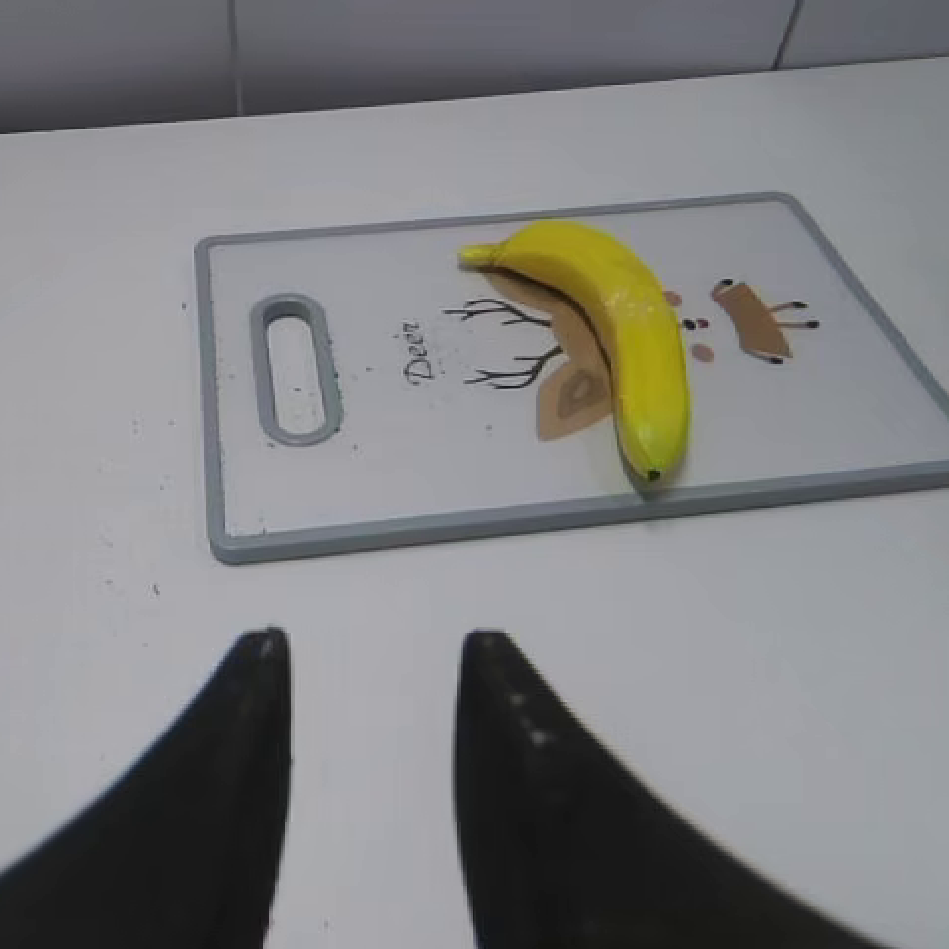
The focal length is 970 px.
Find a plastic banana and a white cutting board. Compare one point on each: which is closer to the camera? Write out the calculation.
Plastic banana: pixel (580, 261), depth ≈ 48.9 cm
White cutting board: pixel (426, 453), depth ≈ 44.3 cm
Comparison: 44.3 < 48.9
Answer: white cutting board
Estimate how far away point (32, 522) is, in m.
0.421
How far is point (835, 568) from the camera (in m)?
0.412
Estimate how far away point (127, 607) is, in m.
0.394
